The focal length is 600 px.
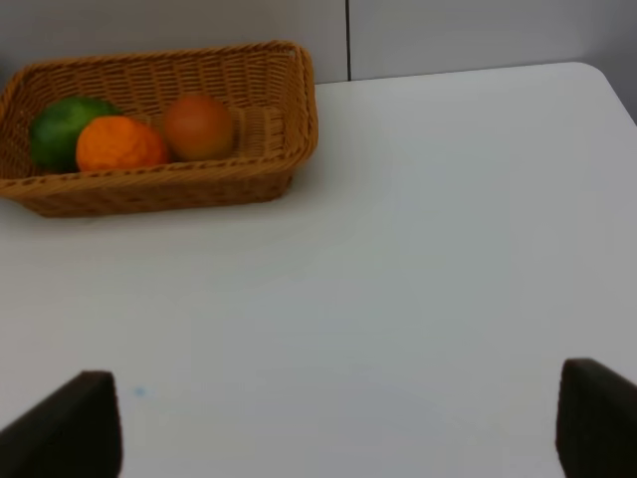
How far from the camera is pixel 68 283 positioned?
1.616 ft

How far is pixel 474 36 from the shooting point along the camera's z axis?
0.62 m

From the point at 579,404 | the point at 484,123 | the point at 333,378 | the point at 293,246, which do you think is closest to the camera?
the point at 579,404

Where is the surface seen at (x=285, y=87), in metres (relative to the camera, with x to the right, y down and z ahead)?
(-0.036, -0.151, 0.601)

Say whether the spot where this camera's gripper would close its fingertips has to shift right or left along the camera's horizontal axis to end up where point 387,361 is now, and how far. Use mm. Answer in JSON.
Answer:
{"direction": "right", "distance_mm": 44}

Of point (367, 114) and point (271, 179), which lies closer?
point (271, 179)

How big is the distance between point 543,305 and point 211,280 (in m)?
0.26

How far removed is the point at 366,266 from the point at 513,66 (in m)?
0.32

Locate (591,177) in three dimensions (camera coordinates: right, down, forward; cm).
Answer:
(23.7, -5.5, 53.5)

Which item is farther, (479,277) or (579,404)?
(479,277)

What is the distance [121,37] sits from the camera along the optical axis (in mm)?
599

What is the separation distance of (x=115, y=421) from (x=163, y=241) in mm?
410

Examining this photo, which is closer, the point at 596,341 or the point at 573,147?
the point at 596,341

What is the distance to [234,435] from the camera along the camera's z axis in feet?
1.30

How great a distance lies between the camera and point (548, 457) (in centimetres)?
37.5

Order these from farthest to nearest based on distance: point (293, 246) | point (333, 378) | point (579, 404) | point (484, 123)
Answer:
point (484, 123) → point (293, 246) → point (333, 378) → point (579, 404)

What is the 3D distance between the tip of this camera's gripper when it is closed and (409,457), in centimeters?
28.5

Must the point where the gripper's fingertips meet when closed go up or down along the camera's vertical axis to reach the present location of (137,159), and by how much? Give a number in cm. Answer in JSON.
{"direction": "up", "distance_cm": 9.5}

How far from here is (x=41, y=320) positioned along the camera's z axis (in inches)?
18.50

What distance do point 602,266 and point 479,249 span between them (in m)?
0.09

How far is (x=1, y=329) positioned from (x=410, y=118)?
40.9cm

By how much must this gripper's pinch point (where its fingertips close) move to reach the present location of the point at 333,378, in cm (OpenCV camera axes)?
(0.6, 6.6, 29.9)

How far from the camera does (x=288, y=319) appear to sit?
0.46 m

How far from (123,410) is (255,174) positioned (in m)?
0.20

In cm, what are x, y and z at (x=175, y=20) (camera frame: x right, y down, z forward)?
(-14.0, -21.2, 58.9)

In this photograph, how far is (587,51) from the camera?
0.65 m

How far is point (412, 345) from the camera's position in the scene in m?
0.43
